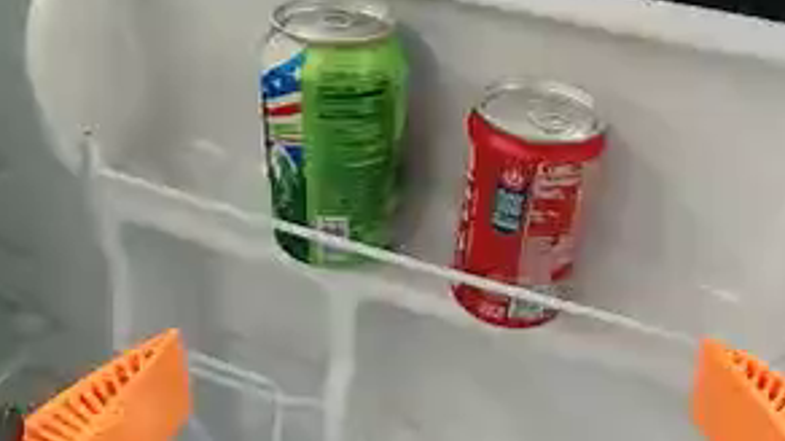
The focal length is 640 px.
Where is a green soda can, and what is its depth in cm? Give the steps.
Position in the image: (332, 82)
Opposite edges: (264, 123), (401, 123)
Size in pixels = 401 - 264 = 137 px
Physical size ≈ 5.9 cm
Depth = focal length * physical size / size in pixels = 640 * 5.9 / 137 = 27.6 cm
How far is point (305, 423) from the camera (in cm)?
39.9
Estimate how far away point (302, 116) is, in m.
0.27
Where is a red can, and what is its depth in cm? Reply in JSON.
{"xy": [536, 130], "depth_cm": 24.9}
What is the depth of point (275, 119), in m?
0.28
